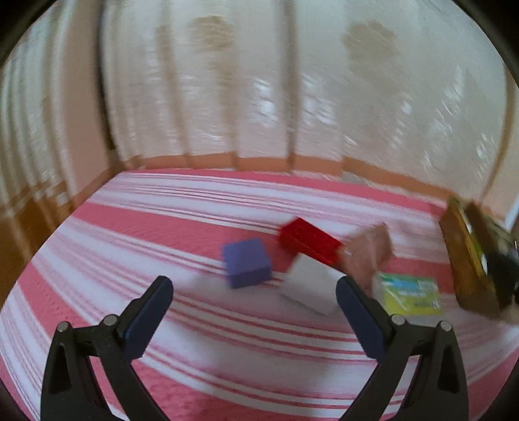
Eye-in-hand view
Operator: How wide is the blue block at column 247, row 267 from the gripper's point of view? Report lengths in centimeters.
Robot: 4.0 centimeters
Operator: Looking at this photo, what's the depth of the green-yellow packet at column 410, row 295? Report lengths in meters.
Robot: 0.122 meters
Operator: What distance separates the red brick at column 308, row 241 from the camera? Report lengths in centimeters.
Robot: 18.5 centimeters
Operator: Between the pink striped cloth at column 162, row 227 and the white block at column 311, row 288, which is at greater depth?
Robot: the pink striped cloth
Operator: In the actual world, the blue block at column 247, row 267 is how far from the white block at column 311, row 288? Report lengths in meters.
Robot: 0.057 meters
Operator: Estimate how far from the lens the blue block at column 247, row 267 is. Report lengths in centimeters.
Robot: 16.5 centimeters
